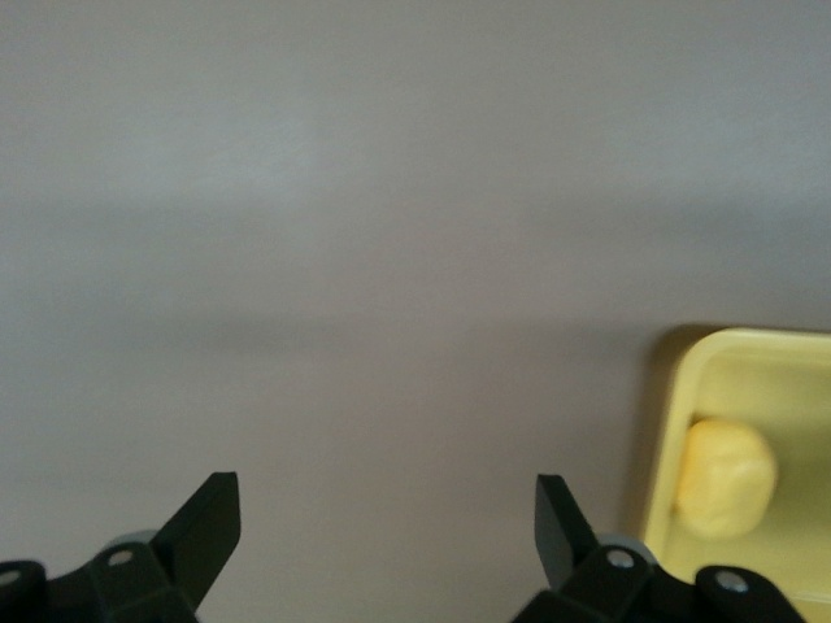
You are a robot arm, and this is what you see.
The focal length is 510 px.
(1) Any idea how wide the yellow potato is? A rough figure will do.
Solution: 7cm.
